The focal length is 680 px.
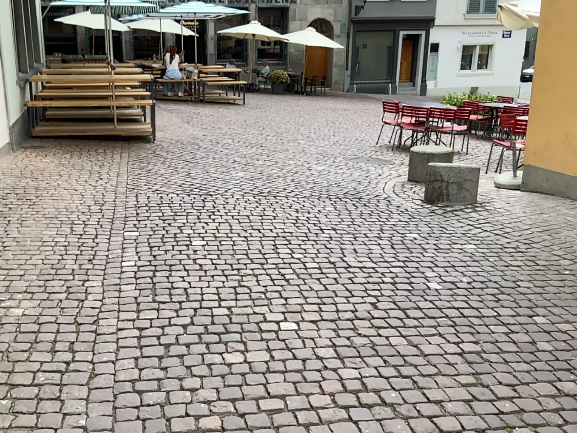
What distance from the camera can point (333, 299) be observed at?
161 inches

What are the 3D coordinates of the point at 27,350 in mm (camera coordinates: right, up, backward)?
(-1271, -654, -3219)

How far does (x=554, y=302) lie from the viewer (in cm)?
422

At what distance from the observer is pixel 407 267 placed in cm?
475

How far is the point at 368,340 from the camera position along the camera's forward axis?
3510mm

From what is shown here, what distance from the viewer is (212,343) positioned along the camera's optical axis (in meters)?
3.39

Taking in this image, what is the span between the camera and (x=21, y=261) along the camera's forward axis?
4451 millimetres

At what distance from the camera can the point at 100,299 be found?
12.8ft

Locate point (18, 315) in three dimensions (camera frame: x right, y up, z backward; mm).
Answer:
(-1478, -541, -3611)

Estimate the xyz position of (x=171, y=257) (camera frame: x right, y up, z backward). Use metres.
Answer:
(-0.81, -0.29, -4.67)

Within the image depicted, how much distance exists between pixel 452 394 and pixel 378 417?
0.40 m

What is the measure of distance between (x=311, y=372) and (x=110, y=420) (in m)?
0.95

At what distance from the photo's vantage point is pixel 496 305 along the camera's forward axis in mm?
4103

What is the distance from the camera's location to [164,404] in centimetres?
280
